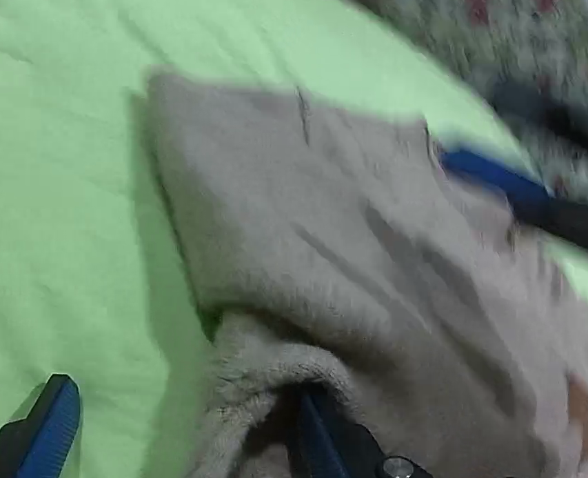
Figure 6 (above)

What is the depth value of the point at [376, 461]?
That's 3.2 in.
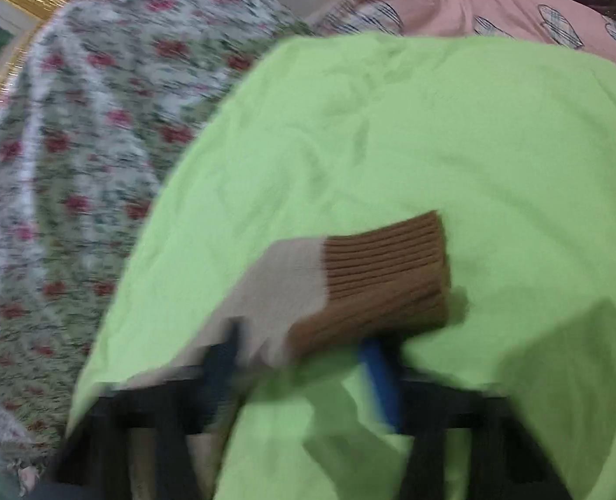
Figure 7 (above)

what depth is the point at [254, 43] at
It's about 11.6 in away.
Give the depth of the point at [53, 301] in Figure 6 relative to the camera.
It's roughly 4.2 in from the lens.
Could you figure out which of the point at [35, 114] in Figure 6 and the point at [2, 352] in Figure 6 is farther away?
Probably the point at [35, 114] in Figure 6.
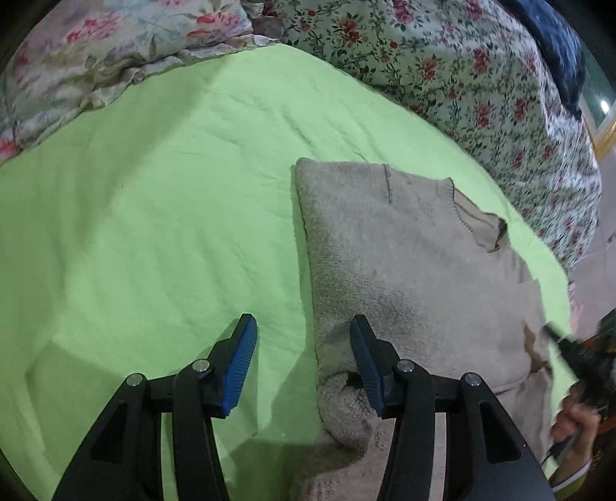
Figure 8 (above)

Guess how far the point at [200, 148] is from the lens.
Somewhere near 6.2 in.
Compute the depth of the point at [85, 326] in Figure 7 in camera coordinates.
Approximately 12.6 in.
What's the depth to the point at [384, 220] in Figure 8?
Depth: 7.0 in.
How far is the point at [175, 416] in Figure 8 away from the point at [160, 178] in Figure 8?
It comes to 5.7 in.
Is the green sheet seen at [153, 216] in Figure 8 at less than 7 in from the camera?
yes
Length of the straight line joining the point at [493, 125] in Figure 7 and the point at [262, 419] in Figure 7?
8.4 in
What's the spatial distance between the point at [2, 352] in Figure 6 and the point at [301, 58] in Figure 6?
Looks like 9.6 in.
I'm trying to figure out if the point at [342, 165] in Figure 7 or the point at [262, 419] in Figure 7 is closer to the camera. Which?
The point at [262, 419] in Figure 7 is in front.
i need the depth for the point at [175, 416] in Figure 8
1.9 in, roughly.
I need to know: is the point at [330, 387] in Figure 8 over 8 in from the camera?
no
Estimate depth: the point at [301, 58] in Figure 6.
Its depth is about 10.4 in.
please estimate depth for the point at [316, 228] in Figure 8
It's roughly 5.9 in from the lens.
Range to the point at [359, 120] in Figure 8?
The point at [359, 120] in Figure 8 sits about 9.6 in away.
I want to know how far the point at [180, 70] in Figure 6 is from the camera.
It's about 7.8 in away.
